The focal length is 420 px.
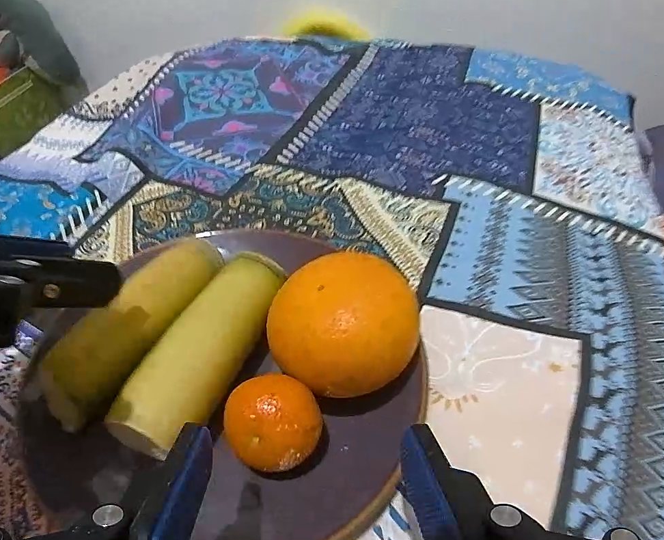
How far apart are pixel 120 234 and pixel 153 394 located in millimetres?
174

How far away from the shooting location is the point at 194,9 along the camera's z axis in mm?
1080

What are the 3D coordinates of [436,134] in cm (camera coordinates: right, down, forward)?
(9.0, -11.9, 34.7)

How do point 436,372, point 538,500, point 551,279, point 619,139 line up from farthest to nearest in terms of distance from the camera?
point 619,139 > point 551,279 > point 436,372 > point 538,500

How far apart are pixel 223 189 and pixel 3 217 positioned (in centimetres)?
19.3

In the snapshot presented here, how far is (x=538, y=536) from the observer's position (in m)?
0.063

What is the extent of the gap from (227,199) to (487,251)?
0.623ft

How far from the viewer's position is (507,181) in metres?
0.310

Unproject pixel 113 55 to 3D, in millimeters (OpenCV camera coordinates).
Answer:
(-732, -779, 1196)

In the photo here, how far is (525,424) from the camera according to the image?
0.539 feet

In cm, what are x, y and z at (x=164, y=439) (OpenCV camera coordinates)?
(-5.9, 5.9, 13.3)

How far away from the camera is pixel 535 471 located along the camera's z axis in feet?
0.488

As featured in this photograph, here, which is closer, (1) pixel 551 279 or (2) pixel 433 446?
(2) pixel 433 446

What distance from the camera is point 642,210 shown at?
10.93 inches

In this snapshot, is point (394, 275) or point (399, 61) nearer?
point (394, 275)

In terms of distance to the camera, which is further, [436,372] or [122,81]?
[122,81]

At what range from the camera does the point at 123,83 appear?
437 millimetres

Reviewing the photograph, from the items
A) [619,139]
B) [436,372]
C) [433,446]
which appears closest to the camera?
[433,446]

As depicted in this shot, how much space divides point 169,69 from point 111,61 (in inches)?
43.46

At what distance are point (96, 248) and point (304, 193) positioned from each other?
158 millimetres

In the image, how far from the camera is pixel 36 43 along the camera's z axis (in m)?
1.035

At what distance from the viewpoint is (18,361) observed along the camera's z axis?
19.5 centimetres

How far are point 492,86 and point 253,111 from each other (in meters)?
0.242
